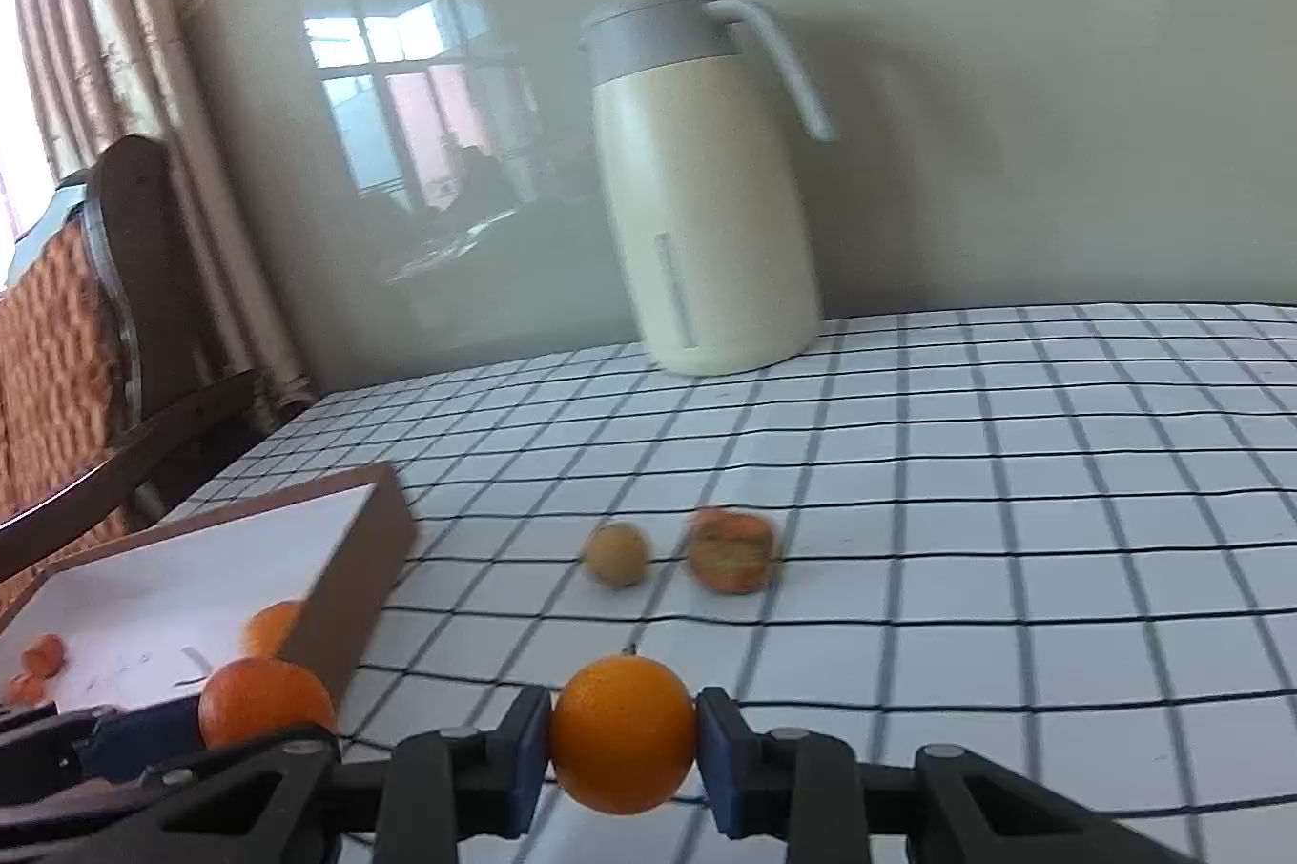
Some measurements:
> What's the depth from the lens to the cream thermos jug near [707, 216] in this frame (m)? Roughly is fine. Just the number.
0.42
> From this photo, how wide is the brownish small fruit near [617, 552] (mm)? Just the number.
28
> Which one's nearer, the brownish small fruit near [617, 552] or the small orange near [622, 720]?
small orange
